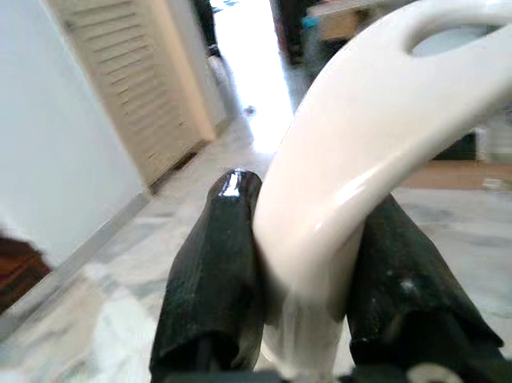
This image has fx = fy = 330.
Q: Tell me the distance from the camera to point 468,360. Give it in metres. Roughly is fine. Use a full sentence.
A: The depth at point 468,360 is 0.07 metres.
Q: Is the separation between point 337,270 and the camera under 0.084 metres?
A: yes
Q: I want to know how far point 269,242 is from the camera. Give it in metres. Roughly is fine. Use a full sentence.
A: The estimated depth of point 269,242 from the camera is 0.06 metres.
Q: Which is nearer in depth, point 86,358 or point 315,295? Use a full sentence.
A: From the camera's viewpoint, the closer of point 86,358 and point 315,295 is point 315,295.
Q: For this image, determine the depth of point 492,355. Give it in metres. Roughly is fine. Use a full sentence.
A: Point 492,355 sits 0.07 metres from the camera.
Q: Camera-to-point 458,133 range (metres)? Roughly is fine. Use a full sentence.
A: The range from the camera to point 458,133 is 0.07 metres.
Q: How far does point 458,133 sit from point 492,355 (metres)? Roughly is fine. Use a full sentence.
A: The straight-line distance between point 492,355 and point 458,133 is 0.05 metres.
